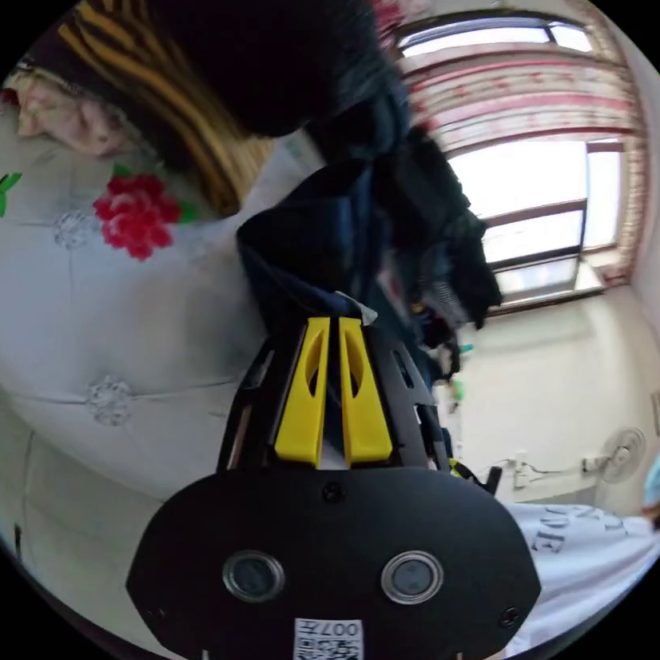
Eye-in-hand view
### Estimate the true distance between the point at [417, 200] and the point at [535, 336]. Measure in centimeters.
328.3

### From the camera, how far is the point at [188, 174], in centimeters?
22.6

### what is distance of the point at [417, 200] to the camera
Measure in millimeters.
724

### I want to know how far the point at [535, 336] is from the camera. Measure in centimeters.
246.7

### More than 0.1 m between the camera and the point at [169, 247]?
yes

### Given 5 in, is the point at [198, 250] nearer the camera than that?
no

